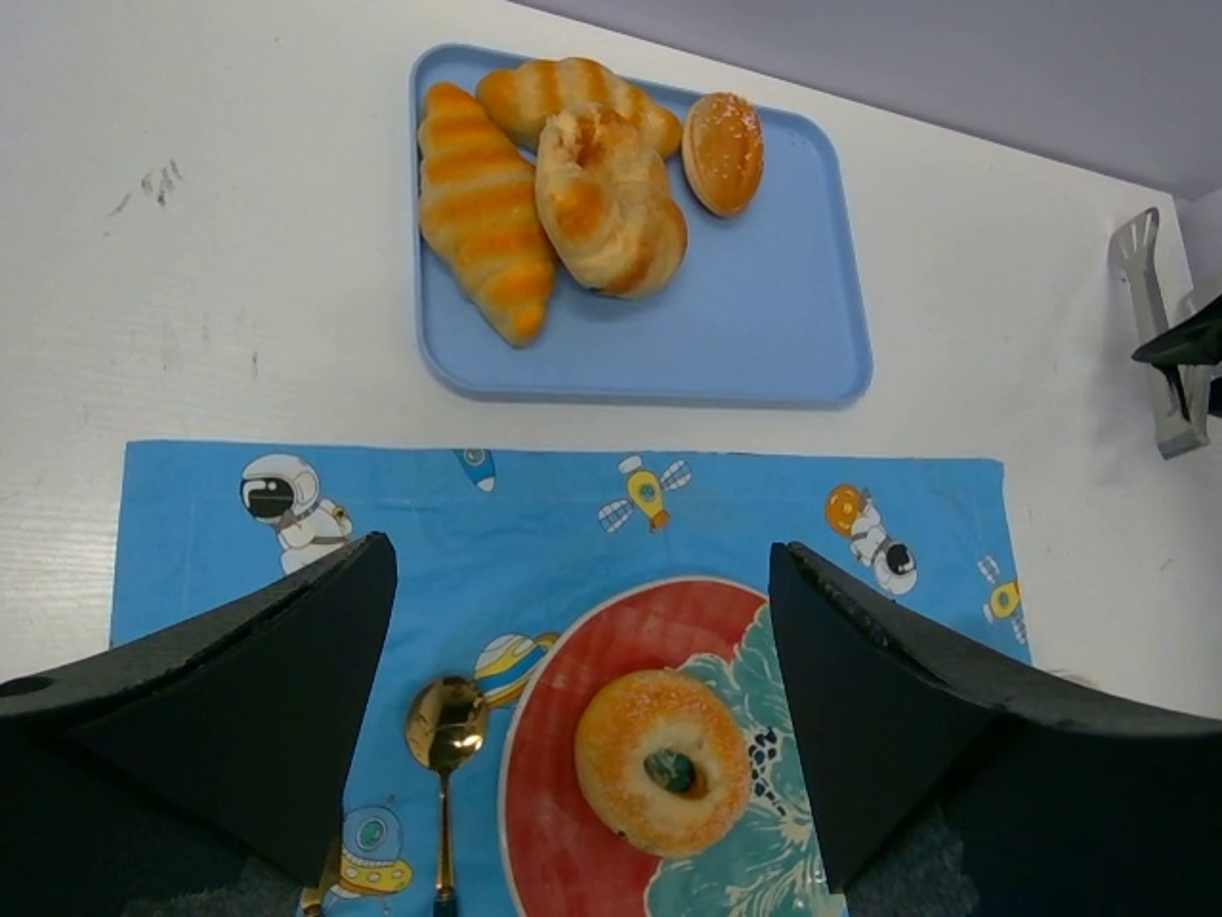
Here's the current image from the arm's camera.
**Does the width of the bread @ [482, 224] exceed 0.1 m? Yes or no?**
No

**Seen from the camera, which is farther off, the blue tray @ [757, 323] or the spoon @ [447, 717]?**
The blue tray

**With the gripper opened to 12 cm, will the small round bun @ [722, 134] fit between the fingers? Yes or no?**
Yes

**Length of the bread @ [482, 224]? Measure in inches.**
6.1 in

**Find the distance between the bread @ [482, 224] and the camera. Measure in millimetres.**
395 mm

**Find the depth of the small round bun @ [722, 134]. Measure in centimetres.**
47.3 cm

